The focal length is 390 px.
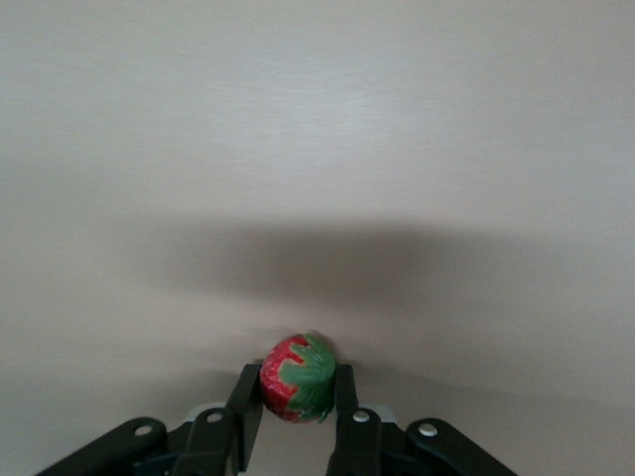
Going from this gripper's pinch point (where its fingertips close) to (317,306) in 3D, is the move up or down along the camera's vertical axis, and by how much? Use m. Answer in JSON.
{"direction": "up", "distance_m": 0.036}

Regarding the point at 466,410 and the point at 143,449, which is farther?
the point at 466,410

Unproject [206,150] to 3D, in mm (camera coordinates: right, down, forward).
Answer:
(-44, -36, 149)

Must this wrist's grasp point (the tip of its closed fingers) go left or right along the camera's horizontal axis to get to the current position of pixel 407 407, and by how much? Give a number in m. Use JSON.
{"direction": "right", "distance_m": 0.046}

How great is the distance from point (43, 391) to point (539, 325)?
0.695 feet

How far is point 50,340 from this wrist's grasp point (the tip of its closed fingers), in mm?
108

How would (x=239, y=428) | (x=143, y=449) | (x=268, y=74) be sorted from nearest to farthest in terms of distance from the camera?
(x=143, y=449) < (x=239, y=428) < (x=268, y=74)

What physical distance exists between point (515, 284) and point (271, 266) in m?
0.096

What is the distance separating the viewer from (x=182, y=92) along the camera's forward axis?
14.7 centimetres

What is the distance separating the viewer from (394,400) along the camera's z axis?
159 mm

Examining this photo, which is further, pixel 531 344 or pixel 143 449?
pixel 531 344

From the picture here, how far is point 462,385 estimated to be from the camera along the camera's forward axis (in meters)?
0.156

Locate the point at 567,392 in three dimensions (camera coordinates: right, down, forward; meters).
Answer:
(0.100, 0.061, 0.155)

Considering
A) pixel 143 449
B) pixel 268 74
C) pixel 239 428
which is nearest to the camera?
pixel 143 449

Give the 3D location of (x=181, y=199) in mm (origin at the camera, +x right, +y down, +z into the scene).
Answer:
(-56, -17, 153)

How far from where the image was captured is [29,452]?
6.78 inches

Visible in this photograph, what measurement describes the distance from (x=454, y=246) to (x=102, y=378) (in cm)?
15.8

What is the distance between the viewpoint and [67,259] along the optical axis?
159mm

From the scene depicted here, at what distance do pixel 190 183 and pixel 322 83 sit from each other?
0.210 ft

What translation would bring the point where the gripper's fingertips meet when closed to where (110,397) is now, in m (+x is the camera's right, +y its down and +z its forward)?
(-0.081, 0.005, 0.002)

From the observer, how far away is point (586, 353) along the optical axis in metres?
0.152

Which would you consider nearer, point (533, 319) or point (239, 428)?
point (239, 428)

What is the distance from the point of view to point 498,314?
15.2 cm

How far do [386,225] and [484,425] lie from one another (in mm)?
94

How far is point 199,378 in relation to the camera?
0.163 meters

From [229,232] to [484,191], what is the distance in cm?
10.0

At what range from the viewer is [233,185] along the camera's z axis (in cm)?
15.1
